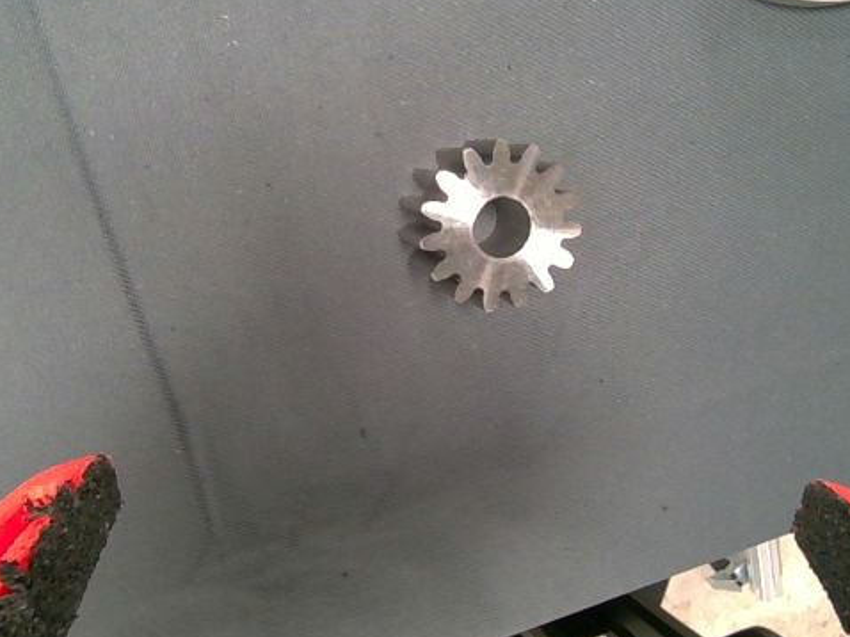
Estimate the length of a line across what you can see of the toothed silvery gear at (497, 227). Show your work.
Real size ≈ 3.9 cm
Edge pixels: (472, 148), (521, 302)
Size in pixels = √((521 − 472)² + (302 − 148)²) = 162 px
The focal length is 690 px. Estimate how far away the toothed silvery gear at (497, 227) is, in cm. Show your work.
Depth = focal length × real size / size in pixels = 690 × 3.9 / 162 = 16.6 cm
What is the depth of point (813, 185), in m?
0.205
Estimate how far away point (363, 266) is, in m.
0.181
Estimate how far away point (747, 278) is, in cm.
20.6
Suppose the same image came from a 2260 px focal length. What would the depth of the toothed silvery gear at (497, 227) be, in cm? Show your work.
Depth = focal length × real size / size in pixels = 2260 × 3.9 / 162 = 54.4 cm
